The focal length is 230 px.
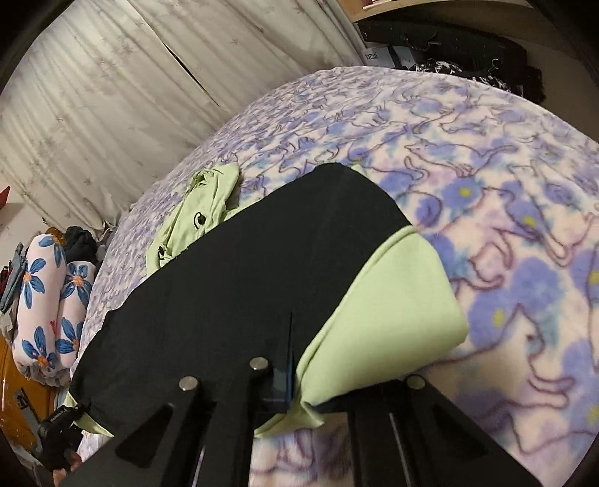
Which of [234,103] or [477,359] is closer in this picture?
[477,359]

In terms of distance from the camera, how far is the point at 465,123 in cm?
21.9

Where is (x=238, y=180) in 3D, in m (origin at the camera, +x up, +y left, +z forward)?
(0.160, 0.126, 0.438)

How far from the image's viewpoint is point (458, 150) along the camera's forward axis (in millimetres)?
202

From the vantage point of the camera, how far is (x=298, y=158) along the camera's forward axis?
0.374 meters

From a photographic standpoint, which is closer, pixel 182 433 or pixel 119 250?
pixel 182 433

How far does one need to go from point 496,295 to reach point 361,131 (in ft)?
1.060

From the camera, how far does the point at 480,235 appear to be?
140 millimetres

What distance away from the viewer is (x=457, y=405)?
9.4cm

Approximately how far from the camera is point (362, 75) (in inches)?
20.02

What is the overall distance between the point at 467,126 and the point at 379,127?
0.144 meters

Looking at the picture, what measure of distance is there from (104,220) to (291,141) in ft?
4.726

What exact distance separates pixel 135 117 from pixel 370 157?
1369 mm

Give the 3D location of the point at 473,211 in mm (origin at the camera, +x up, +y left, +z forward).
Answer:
(40, -149, 153)

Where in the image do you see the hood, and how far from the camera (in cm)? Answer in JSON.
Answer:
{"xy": [194, 220], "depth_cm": 38.9}

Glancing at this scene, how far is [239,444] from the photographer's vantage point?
43 mm

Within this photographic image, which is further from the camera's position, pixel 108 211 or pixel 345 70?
pixel 108 211

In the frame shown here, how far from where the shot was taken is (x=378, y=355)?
71 mm
